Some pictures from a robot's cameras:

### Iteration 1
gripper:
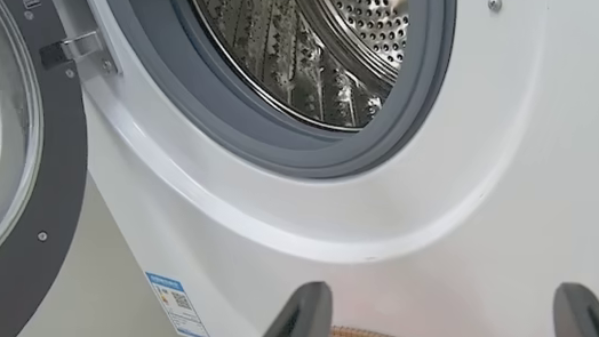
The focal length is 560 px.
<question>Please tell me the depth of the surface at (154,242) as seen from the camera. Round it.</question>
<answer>73 centimetres</answer>
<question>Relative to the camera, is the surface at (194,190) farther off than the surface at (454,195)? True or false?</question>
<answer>true</answer>
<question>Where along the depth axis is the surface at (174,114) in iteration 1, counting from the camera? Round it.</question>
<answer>61 centimetres</answer>
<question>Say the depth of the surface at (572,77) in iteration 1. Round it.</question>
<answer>33 centimetres</answer>

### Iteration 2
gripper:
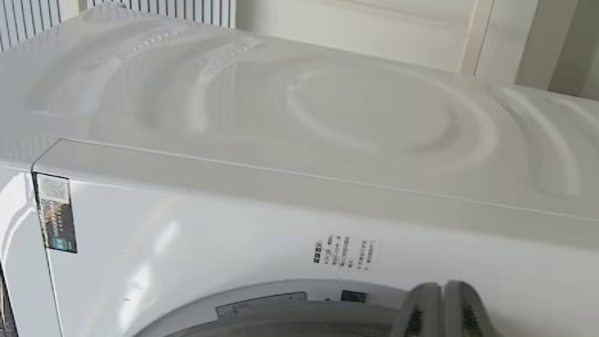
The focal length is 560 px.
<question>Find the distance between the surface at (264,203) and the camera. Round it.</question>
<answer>45 centimetres</answer>
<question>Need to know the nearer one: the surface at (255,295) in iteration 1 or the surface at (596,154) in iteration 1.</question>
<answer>the surface at (596,154) in iteration 1</answer>
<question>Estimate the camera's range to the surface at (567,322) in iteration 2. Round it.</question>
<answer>46 centimetres</answer>
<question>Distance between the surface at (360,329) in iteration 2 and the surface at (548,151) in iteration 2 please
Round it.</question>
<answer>33 centimetres</answer>
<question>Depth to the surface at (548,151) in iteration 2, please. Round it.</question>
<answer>62 centimetres</answer>
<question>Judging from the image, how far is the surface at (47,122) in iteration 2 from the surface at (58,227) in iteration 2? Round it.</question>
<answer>10 centimetres</answer>
